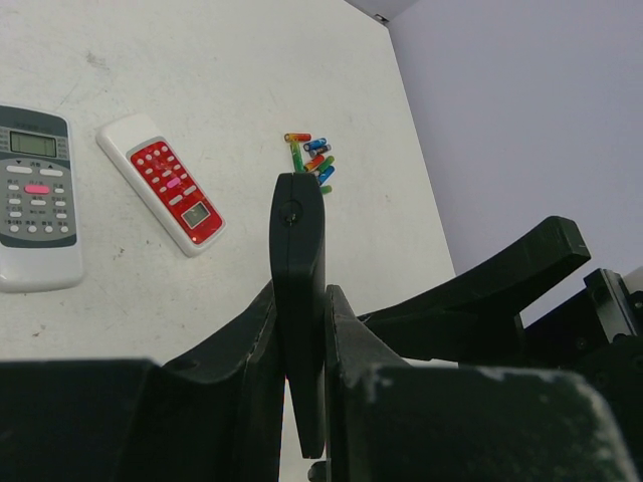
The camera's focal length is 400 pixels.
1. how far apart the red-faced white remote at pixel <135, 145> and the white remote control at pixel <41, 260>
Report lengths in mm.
About 123 millimetres
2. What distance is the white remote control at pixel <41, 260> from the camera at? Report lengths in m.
About 0.268 metres
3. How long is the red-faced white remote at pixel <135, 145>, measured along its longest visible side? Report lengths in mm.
About 130 millimetres
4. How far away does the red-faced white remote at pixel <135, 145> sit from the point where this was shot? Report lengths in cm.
About 33.7 centimetres
